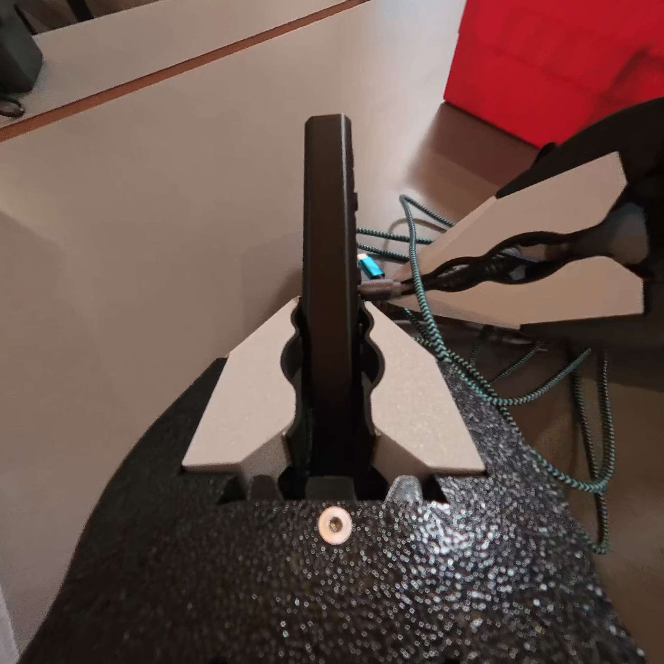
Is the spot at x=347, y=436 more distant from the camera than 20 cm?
No

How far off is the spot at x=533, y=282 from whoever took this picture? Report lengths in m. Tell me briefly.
From the viewpoint of this photo, the spot at x=533, y=282 is 0.121 m away.

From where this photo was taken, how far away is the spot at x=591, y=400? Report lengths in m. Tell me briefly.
From the lens, the spot at x=591, y=400 is about 0.166 m away.

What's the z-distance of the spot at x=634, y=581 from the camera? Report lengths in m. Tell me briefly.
From the viewpoint of this photo, the spot at x=634, y=581 is 0.130 m away.

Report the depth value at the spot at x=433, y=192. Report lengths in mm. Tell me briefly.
From the viewpoint of this photo, the spot at x=433, y=192 is 237 mm away.

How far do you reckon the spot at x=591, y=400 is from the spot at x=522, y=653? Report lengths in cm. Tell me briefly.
The 3D distance between the spot at x=591, y=400 and the spot at x=522, y=653 comes to 18.2 cm.

